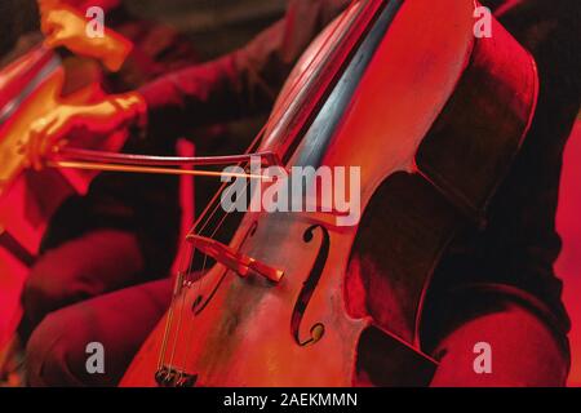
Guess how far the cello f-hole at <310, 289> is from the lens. Approx. 124.3 cm.
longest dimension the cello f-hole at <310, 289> Approx. 13.0 cm.
